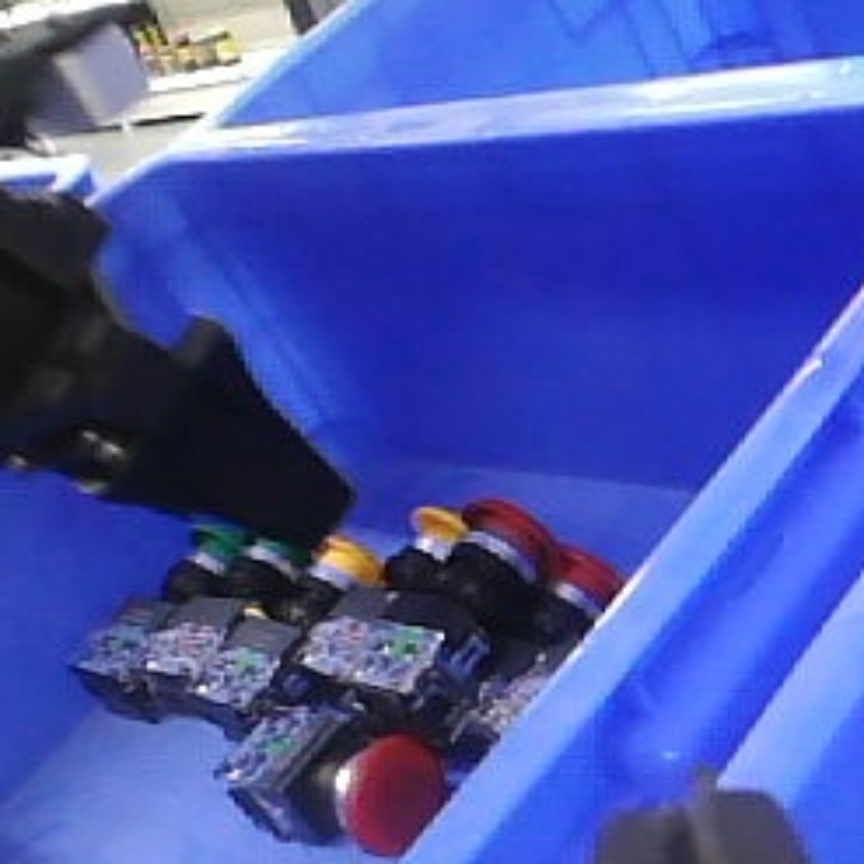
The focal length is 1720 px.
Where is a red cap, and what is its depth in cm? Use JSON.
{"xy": [397, 795], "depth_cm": 55.0}
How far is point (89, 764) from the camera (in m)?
0.672
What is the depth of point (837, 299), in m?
0.517
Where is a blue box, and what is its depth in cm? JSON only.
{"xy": [690, 316], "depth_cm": 56.4}
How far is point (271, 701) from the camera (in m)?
0.615
